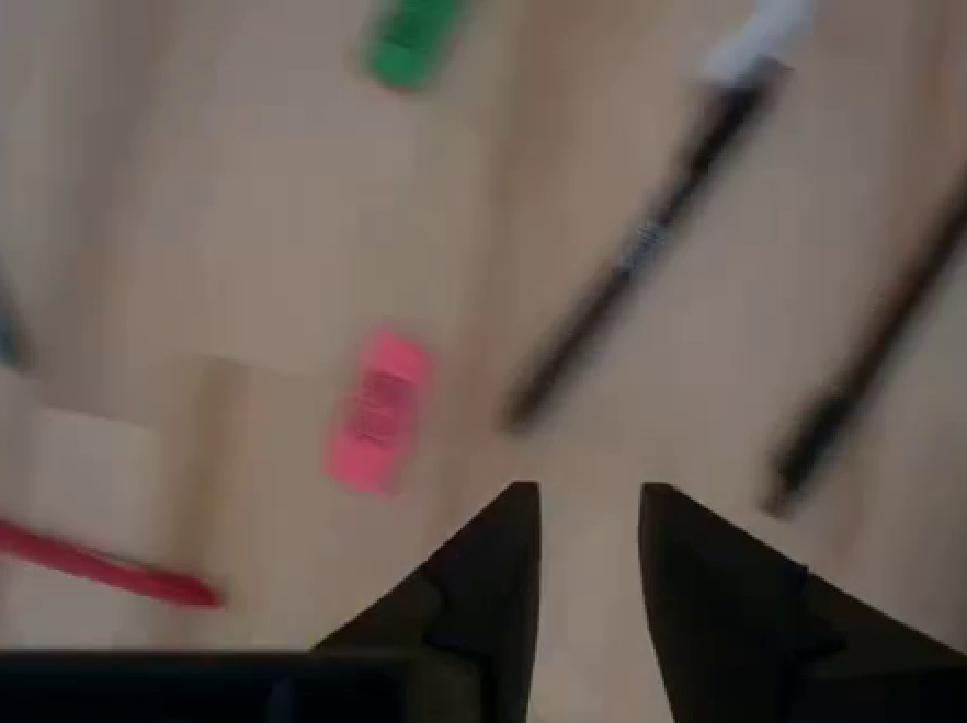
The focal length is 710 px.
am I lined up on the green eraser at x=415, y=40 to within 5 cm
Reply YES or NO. NO
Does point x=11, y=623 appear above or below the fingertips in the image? below
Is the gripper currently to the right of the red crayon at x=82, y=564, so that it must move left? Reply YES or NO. YES
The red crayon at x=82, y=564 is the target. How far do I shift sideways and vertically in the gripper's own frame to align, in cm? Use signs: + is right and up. (-15.7, -7.1)
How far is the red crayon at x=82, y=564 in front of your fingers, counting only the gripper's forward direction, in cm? 9.7
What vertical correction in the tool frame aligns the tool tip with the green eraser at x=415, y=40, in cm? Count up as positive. 8.6
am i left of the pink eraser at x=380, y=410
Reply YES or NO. NO
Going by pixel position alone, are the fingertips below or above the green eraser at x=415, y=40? below
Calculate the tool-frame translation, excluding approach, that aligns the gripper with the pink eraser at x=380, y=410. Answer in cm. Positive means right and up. (-6.1, -2.5)
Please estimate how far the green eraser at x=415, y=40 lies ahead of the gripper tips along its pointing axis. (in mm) 151
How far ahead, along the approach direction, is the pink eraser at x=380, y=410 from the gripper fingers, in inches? 4.5
